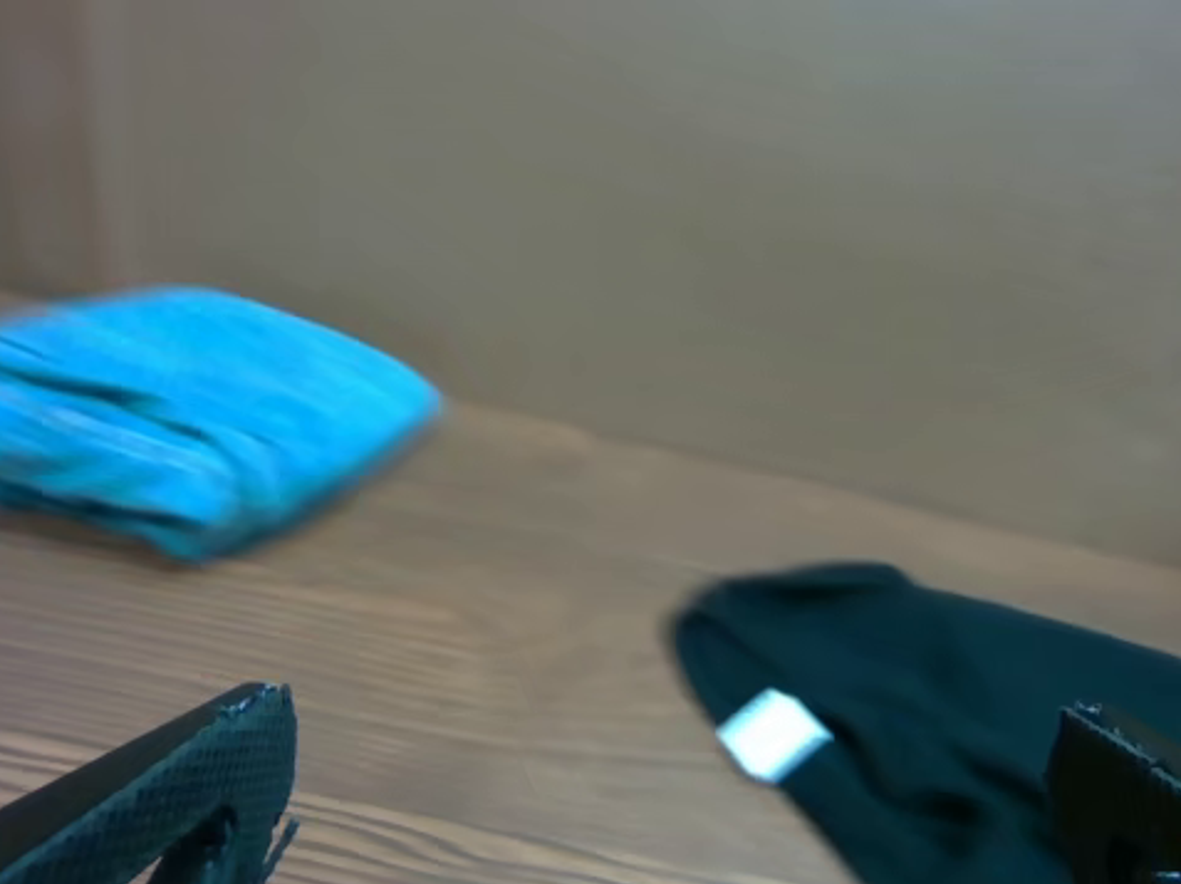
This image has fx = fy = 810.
In camera terms, the target is the dark fabric @ x=932, y=672: what left/right, up/down and forward/back move should the small white tag @ x=771, y=734 make to get there?
Answer: 3.6 inches to the right, then 0.6 inches up, then 1.8 inches forward
Is the small white tag small enough across to fit between gripper fingers set to 0.78 inches? Yes or no?
Answer: no
